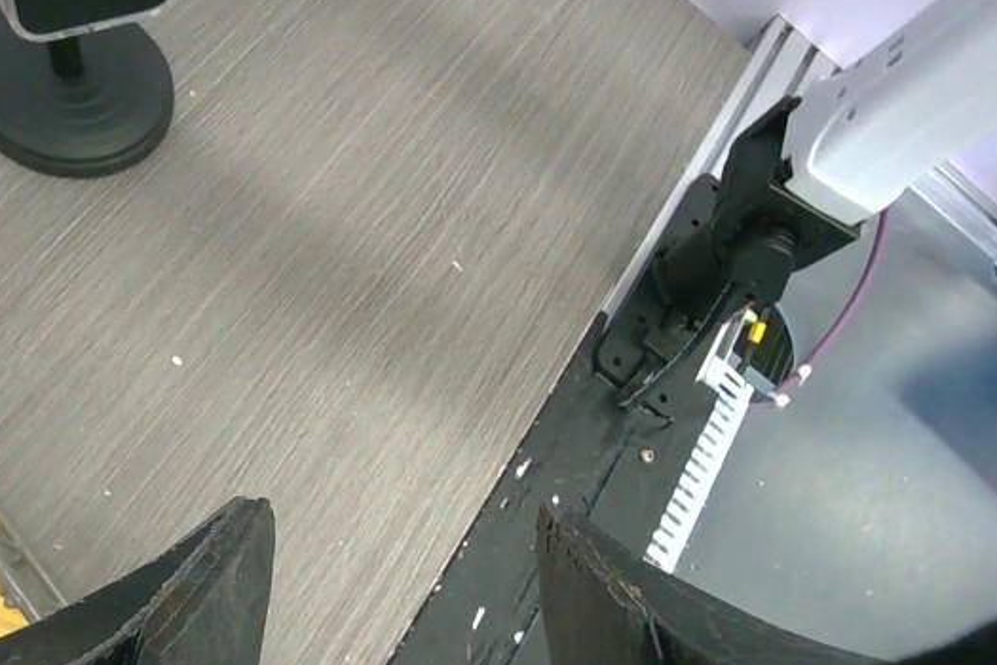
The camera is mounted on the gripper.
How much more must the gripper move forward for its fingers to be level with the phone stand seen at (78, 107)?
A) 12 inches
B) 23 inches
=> A)
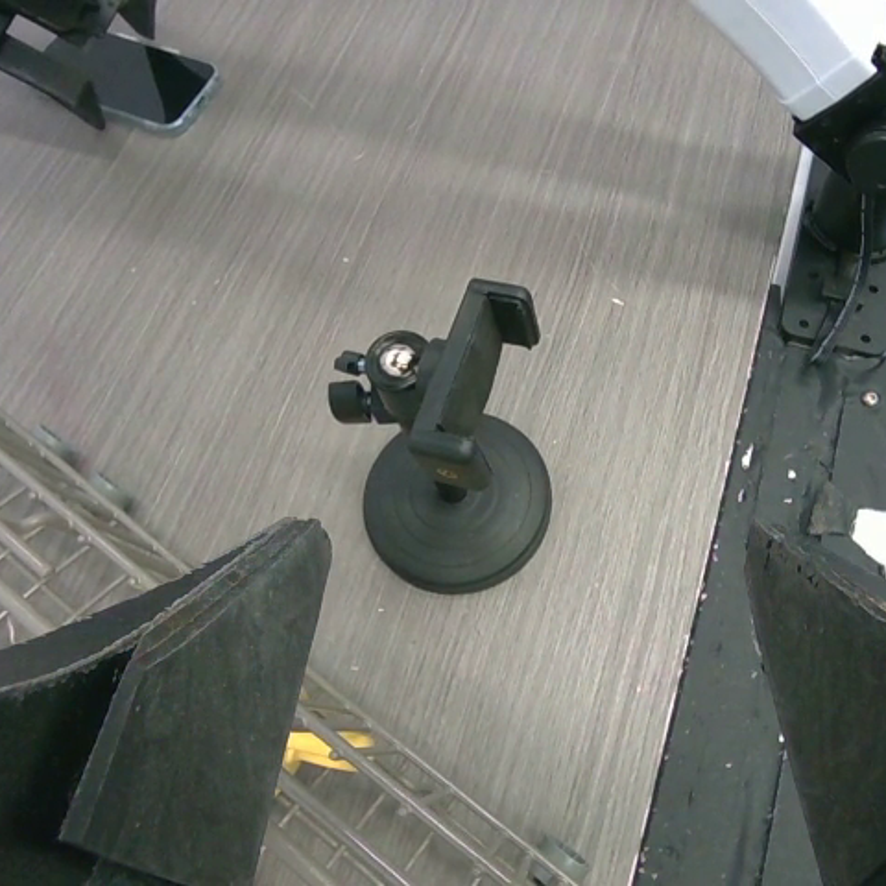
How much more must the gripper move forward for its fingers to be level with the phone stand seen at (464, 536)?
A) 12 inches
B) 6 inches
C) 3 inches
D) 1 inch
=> B)
